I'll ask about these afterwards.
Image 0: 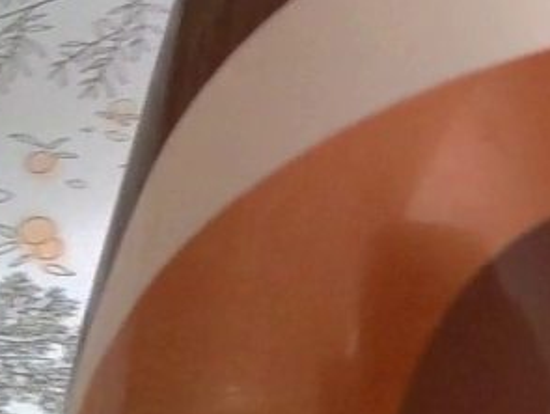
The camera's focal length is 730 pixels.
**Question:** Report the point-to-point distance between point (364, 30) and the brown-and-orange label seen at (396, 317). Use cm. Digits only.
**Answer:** 2.3

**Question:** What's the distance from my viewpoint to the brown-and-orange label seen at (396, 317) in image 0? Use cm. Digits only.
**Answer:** 5.3

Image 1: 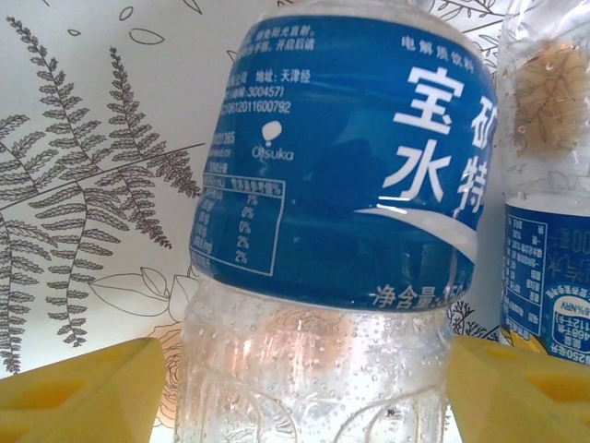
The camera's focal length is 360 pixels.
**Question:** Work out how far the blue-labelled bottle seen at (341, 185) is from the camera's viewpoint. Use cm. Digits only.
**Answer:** 5.6

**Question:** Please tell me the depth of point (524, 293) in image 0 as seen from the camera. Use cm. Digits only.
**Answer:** 5.2

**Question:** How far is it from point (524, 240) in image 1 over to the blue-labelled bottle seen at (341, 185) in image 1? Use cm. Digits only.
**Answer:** 6.7

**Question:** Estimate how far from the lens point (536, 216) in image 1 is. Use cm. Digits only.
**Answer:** 9.0

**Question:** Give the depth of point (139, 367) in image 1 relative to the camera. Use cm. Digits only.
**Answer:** 7.9

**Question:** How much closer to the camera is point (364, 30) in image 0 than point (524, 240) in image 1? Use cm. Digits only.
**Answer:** 3.6

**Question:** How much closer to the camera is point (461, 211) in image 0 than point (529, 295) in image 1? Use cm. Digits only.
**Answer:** 4.0

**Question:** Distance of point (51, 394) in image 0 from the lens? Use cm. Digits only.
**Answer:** 24.4

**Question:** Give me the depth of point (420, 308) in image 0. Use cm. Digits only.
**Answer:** 5.3

